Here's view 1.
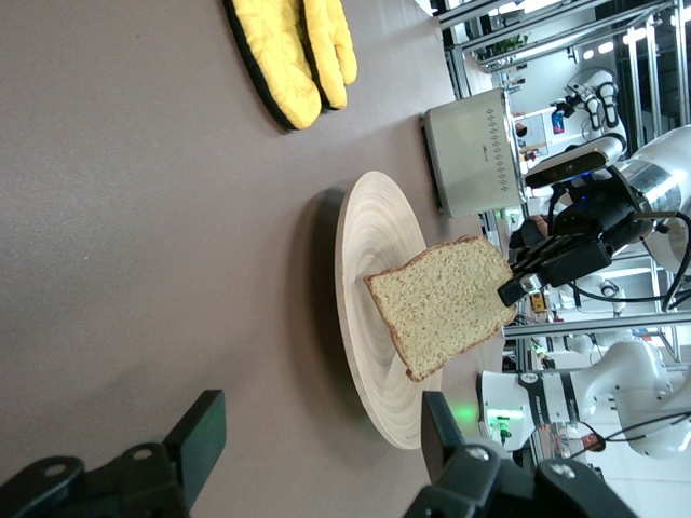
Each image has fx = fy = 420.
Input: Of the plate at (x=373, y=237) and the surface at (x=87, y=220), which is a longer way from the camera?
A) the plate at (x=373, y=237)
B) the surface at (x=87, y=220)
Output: A)
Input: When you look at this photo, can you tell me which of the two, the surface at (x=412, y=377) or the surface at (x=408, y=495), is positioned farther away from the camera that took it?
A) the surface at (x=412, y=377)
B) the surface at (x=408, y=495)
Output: B)
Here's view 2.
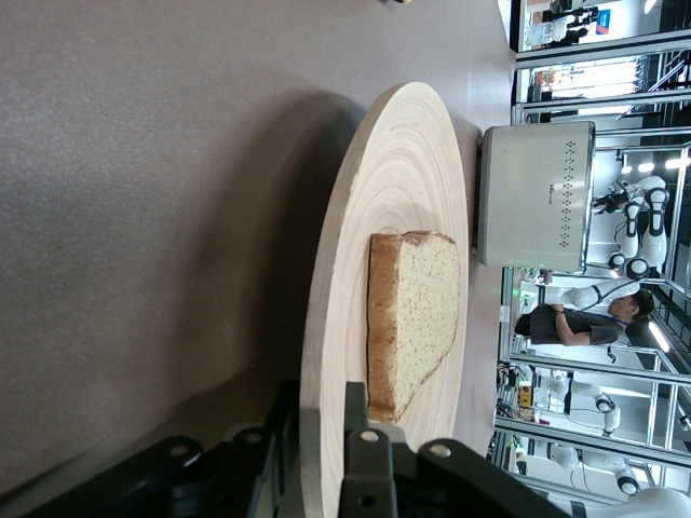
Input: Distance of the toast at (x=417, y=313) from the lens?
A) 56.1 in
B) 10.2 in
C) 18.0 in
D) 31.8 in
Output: B)
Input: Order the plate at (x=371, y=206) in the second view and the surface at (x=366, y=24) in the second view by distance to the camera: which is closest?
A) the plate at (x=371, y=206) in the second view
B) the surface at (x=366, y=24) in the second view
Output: A)
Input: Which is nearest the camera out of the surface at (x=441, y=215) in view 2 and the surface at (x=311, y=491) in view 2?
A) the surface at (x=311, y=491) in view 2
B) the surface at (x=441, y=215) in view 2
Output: A)
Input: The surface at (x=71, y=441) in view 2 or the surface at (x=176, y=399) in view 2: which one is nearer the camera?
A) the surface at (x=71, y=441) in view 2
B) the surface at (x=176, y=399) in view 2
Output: A)
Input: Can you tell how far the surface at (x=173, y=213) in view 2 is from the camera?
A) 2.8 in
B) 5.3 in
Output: B)
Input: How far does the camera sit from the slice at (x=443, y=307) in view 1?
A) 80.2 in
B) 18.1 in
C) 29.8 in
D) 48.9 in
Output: B)
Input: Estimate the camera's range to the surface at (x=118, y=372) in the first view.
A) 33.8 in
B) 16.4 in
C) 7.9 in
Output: C)
